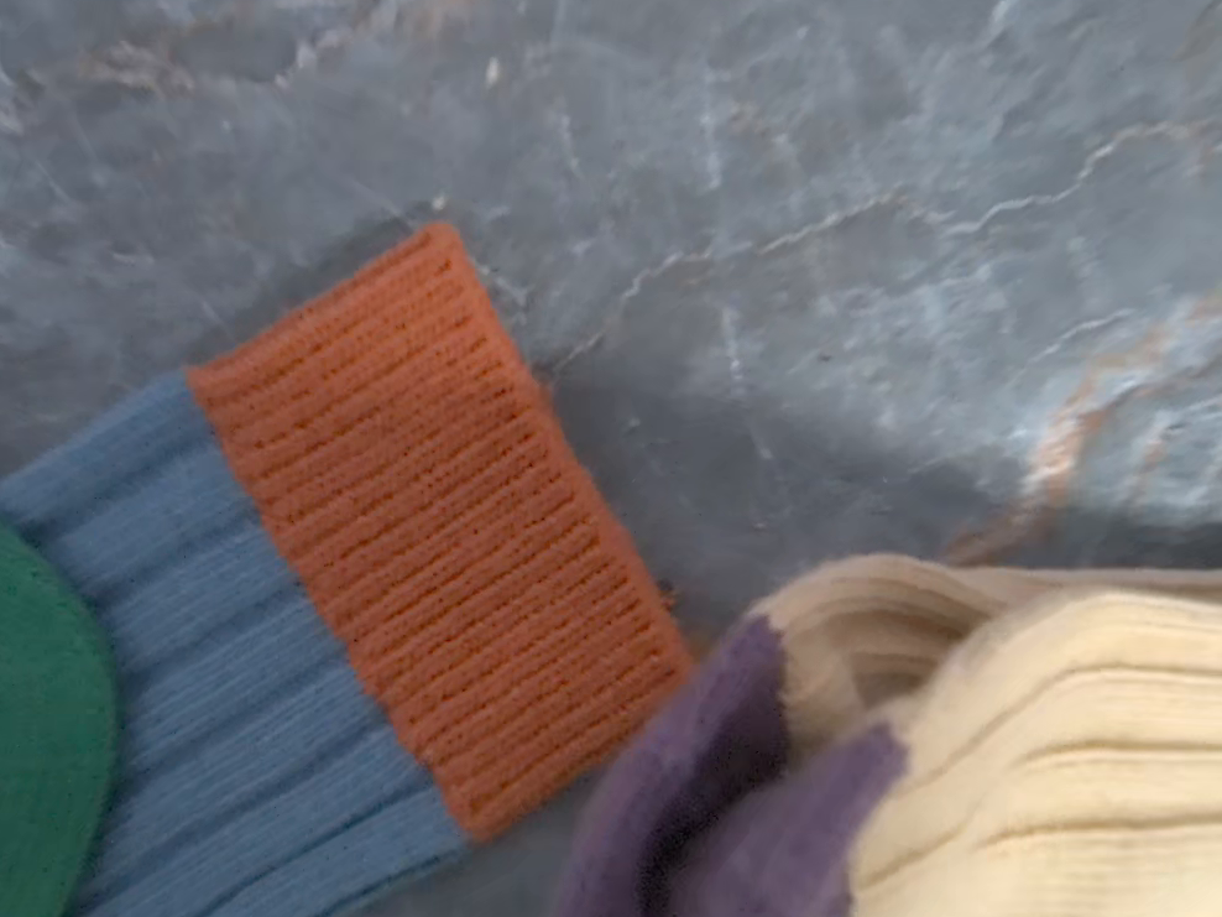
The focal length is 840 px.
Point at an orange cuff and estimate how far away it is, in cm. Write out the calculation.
Location: (438, 520)
Endpoints: (315, 302), (585, 769)
Span in the image = √((585 − 315)² + (769 − 302)²) = 539 px
Actual span ≈ 7.0 cm
Distance from the camera = focal length × actual span / span in the image = 840 × 7.0 / 539 = 10.9 cm
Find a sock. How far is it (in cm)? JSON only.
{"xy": [339, 546], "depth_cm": 11.4}
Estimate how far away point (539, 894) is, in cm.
12.6
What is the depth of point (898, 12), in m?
0.123
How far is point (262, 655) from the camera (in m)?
0.114
